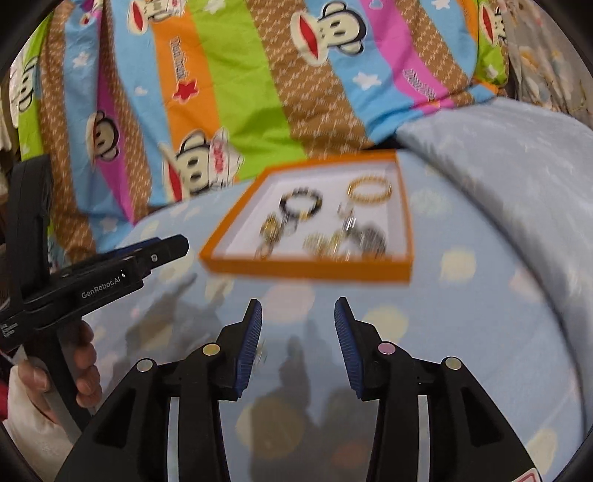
Q: Along the viewing direction, how far away is the bright striped cartoon-monkey quilt located at <241, 93>? Reply in plain English.
A: The camera is 425 mm from the bright striped cartoon-monkey quilt located at <241, 93>.
Q: I want the one farther from the camera, the orange-rimmed tray located at <308, 269> or the spot at <359, 128>. Reply in plain English.
A: The spot at <359, 128>, I'd say.
Q: Quick one: the spot at <388, 118> or the spot at <311, 320>, which is farther out from the camera? Reply in plain English.
A: The spot at <388, 118>, I'd say.
Q: Of the spot at <381, 262> and the spot at <275, 399>, which sits deeper in the scene? Reply in plain English.
A: The spot at <381, 262> is further.
Q: Quick one: depth of the spot at <266, 261>? Reply in plain English.
A: That's 197 mm.
